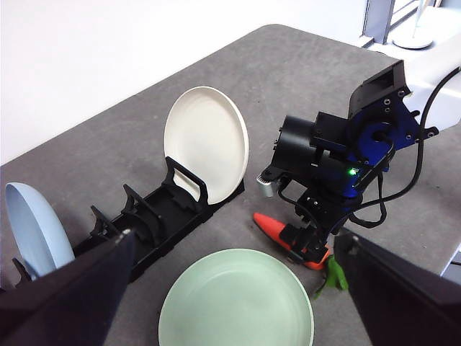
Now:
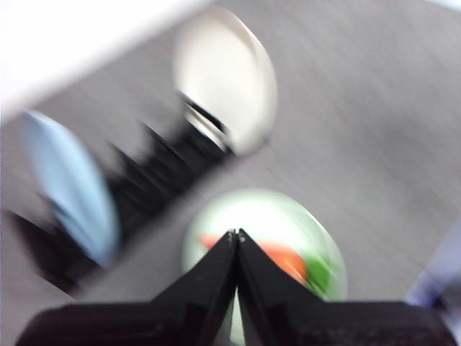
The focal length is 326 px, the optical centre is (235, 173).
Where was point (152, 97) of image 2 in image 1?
[131, 150]
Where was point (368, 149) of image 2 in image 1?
hidden
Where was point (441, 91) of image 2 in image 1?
hidden
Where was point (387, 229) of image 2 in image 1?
hidden
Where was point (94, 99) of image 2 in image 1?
[73, 153]
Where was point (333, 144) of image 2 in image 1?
hidden
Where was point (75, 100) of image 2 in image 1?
[55, 155]
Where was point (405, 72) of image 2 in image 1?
hidden
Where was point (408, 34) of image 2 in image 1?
hidden
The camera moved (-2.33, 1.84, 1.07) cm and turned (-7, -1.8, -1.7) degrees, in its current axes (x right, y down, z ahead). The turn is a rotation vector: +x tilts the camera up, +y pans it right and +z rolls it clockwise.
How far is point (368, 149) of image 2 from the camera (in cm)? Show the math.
Same point in image 1: hidden, so can't triangulate
Estimated depth ≈ 54.7 cm
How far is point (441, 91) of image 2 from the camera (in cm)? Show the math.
Same point in image 1: hidden, so can't triangulate
Estimated depth ≈ 60.5 cm
